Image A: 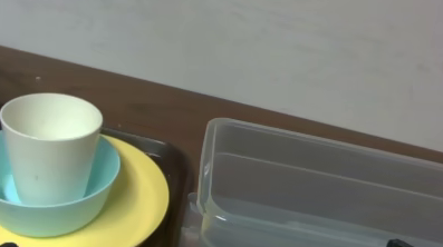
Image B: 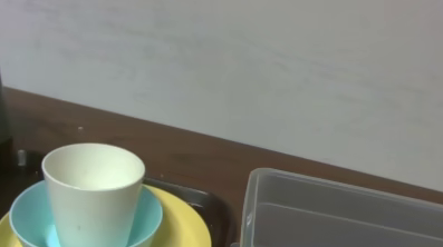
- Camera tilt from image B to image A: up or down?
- down
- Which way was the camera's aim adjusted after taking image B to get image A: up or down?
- down
